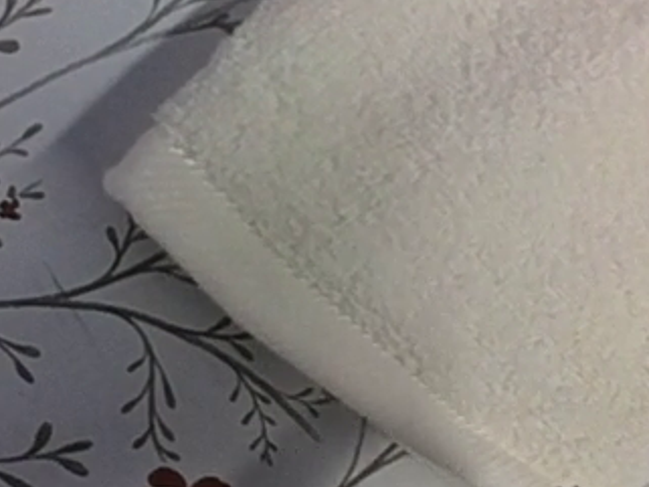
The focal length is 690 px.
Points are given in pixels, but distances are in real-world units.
The distance separating pixel column 480, row 192 and pixel column 480, row 399 is roughly 41 mm.
Pixel column 146, row 27 appears at a camera distance of 123 mm.
The depth of pixel column 581, row 283 is 138 mm.
The distance from pixel column 215, row 386 to pixel column 385, row 289 is 37 mm.
The distance between the lens and pixel column 385, row 289 is 131 mm.
The distance from the camera to pixel column 215, row 386 comes out to 129 mm.
